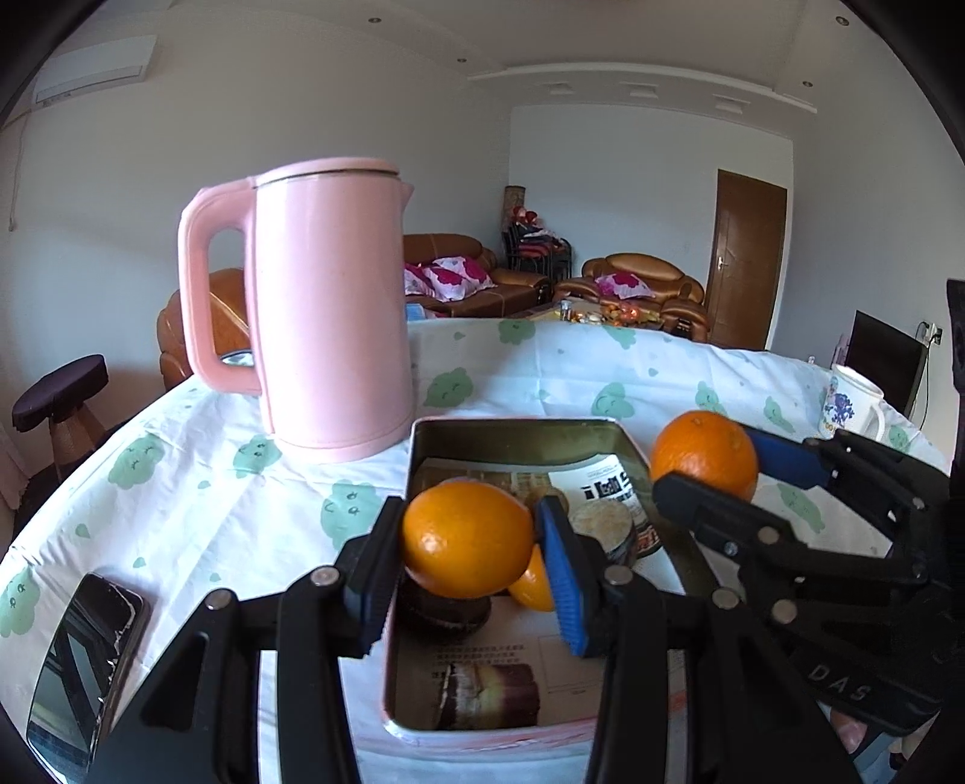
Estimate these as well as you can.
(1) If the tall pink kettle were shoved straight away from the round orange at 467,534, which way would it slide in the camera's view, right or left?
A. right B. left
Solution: B.
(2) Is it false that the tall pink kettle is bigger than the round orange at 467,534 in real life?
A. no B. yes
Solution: A.
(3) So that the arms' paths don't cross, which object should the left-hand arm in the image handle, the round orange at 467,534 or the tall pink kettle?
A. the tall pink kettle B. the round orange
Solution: A.
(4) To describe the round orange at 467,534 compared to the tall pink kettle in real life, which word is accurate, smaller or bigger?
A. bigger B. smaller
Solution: B.
